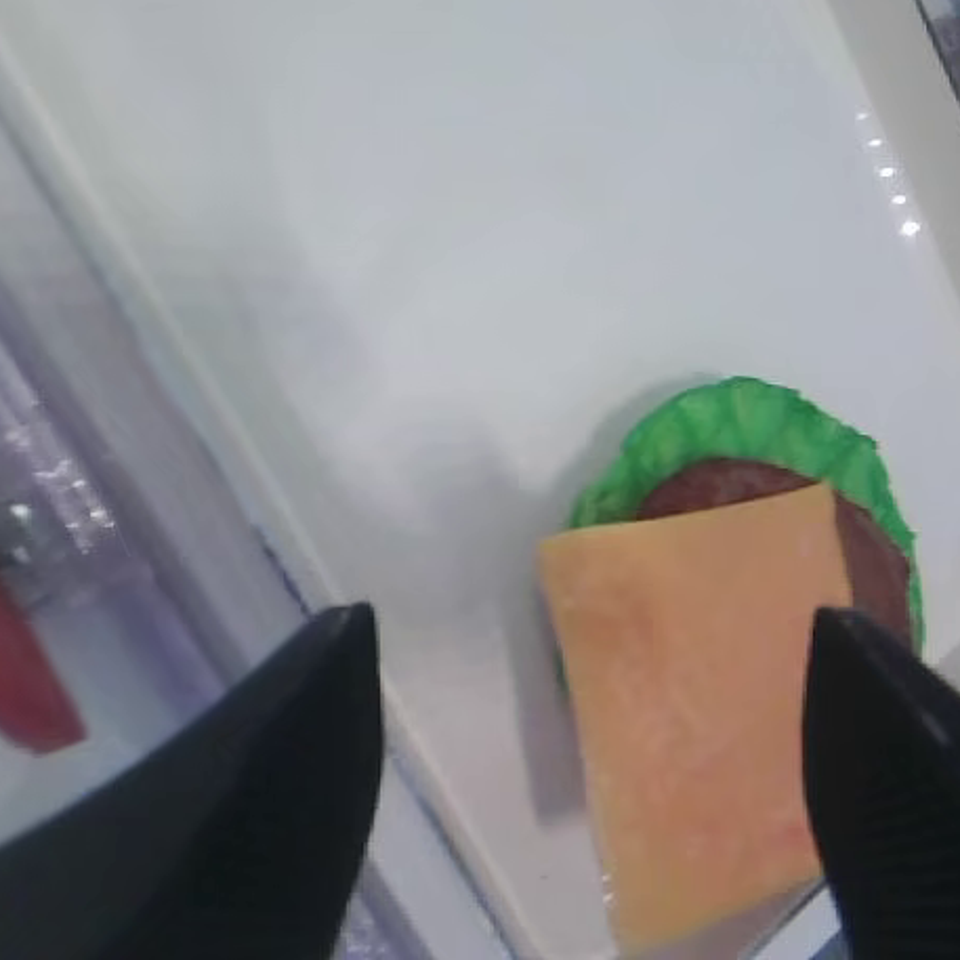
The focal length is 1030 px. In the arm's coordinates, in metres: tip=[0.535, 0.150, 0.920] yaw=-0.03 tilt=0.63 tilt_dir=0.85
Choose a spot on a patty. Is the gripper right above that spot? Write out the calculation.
Patty: at (715, 482)
Going straight down, the gripper lands at: (340, 580)
Offset right in the picture ≈ 0.081 m
Offset up in the picture ≈ 0.022 m
Picture right, in the arm's axes = (cos(yaw), sin(yaw)) = (cos(-0.03), sin(-0.03)) = (1.000, -0.030)
Picture up, in the arm's axes = (-sin(yaw), cos(yaw)) = (0.030, 1.000)
Move = offset right * picture right + offset up * picture up = 0.081 * (1.000, -0.030) + 0.022 * (0.030, 1.000) = (0.082, 0.020) m
New position = tip + move = (0.535, 0.150) + (0.082, 0.020) = (0.617, 0.170) m
Length of the move = sqrt(0.082^2 + 0.020^2) = 0.084 m
Lined up (within 0.02 m)? 0.084 >= 0.02, so no
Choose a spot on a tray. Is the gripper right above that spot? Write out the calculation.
Tray: at (425, 215)
Going straight down, the gripper lands at: (340, 580)
Offset right in the picture ≈ 0.020 m
Offset up in the picture ≈ 0.093 m
Picture right, in the arm's axes = (cos(yaw), sin(yaw)) = (cos(-0.03), sin(-0.03)) = (1.000, -0.030)
Picture up, in the arm's axes = (-sin(yaw), cos(yaw)) = (0.030, 1.000)
Move = offset right * picture right + offset up * picture up = 0.020 * (1.000, -0.030) + 0.093 * (0.030, 1.000) = (0.023, 0.092) m
New position = tip + move = (0.535, 0.150) + (0.023, 0.092) = (0.558, 0.242) m
Length of the move = sqrt(0.023^2 + 0.092^2) = 0.095 m
Lined up (within 0.02 m)? 0.095 >= 0.02, so no
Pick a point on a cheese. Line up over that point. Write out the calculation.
Cheese: at (681, 614)
Going straight down, the gripper lands at: (340, 580)
Offset right in the picture ≈ 0.066 m
Offset up in the picture ≈ -0.008 m
Picture right, in the arm's axes = (cos(yaw), sin(yaw)) = (cos(-0.03), sin(-0.03)) = (1.000, -0.030)
Picture up, in the arm's axes = (-sin(yaw), cos(yaw)) = (0.030, 1.000)
Move = offset right * picture right + offset up * picture up = 0.066 * (1.000, -0.030) + (-0.008) * (0.030, 1.000) = (0.066, -0.010) m
New position = tip + move = (0.535, 0.150) + (0.066, -0.010) = (0.601, 0.140) m
Length of the move = sqrt(0.066^2 + (-0.010)^2) = 0.067 m
Lined up already (within 0.02 m)? 0.067 >= 0.02, so no
